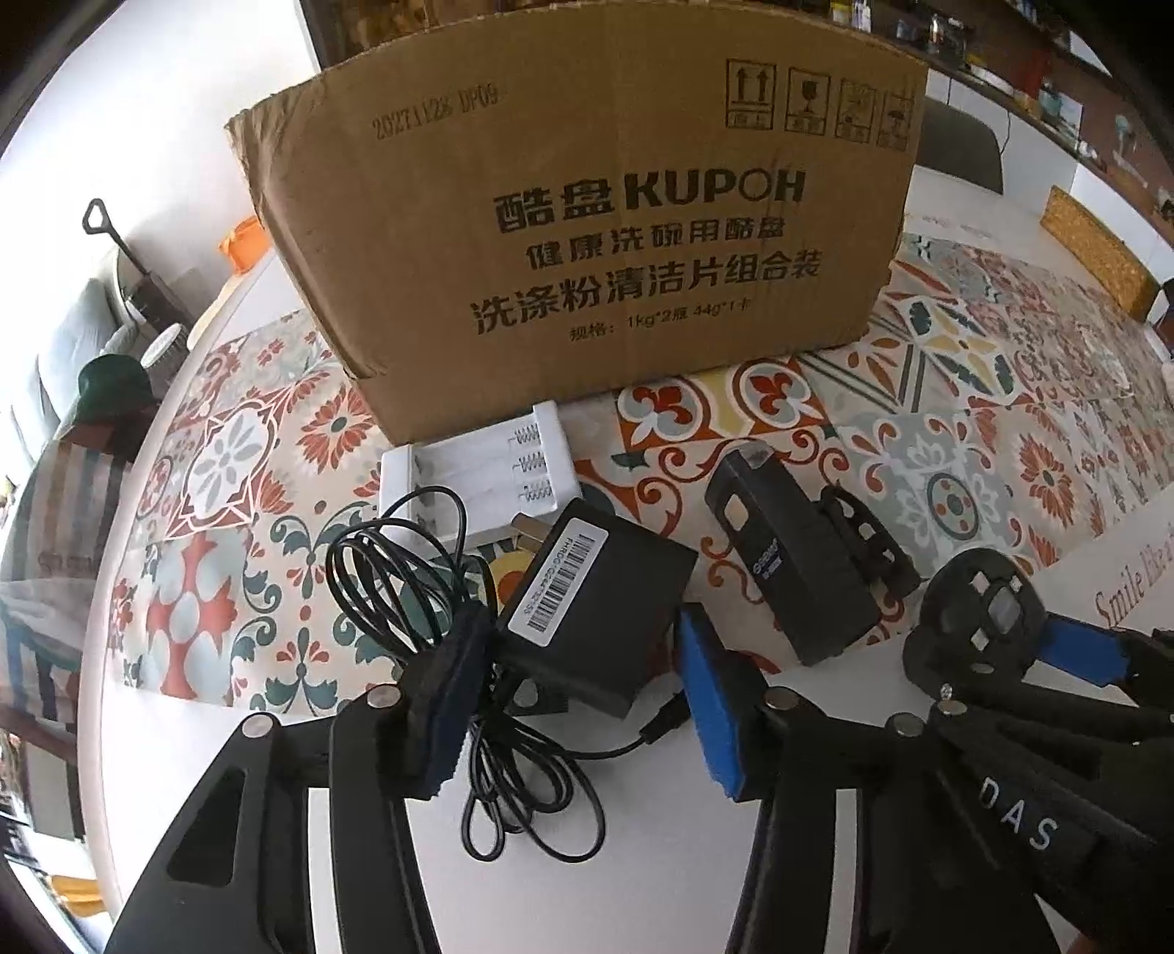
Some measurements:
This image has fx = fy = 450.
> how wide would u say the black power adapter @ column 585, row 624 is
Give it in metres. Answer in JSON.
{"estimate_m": 0.040}
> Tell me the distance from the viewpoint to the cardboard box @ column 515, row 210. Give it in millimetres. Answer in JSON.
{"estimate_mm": 109}
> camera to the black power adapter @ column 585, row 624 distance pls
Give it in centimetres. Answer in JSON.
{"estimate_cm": 11.4}
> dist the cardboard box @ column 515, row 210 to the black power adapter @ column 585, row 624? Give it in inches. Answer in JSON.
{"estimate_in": 4.6}
